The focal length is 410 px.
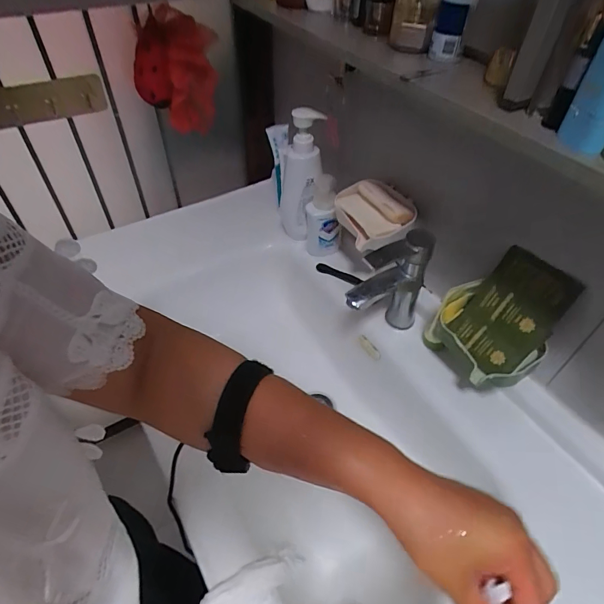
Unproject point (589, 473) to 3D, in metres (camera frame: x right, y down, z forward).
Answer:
(0.368, 0.221, 0.530)

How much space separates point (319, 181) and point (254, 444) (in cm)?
51.8

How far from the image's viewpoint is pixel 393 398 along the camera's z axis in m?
0.673

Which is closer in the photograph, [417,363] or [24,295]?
[24,295]

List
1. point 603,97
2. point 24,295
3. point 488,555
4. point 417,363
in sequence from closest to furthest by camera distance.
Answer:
point 24,295 → point 488,555 → point 603,97 → point 417,363

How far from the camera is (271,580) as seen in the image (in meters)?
0.450

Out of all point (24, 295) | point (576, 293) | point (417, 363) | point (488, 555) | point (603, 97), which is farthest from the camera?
point (417, 363)

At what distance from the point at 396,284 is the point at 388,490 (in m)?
0.369

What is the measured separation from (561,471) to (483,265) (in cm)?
29.0

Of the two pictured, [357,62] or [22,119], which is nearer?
[357,62]

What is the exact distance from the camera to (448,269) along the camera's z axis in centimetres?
64.2

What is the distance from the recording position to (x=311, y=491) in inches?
26.42

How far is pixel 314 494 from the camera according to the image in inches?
26.33

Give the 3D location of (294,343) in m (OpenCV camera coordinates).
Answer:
(-0.014, 0.080, 0.789)

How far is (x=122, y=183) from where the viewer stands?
810 mm

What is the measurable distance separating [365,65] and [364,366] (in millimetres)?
450

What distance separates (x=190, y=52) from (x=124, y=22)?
0.337 ft

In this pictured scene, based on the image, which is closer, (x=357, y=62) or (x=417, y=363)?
(x=357, y=62)

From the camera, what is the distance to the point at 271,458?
0.997 feet

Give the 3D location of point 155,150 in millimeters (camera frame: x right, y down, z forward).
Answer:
(-284, -293, 800)

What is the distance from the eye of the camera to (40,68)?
0.625 m

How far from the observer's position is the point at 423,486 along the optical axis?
0.277 meters

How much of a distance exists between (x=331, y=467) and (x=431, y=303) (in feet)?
1.496
